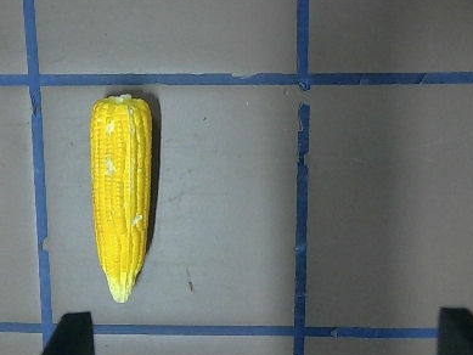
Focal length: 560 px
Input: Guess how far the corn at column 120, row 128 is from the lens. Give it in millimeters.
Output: Somewhere near 467 millimeters.
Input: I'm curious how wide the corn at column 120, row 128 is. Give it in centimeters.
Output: Something like 4.8 centimeters.
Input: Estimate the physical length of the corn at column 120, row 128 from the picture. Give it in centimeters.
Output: Looks like 18.7 centimeters.
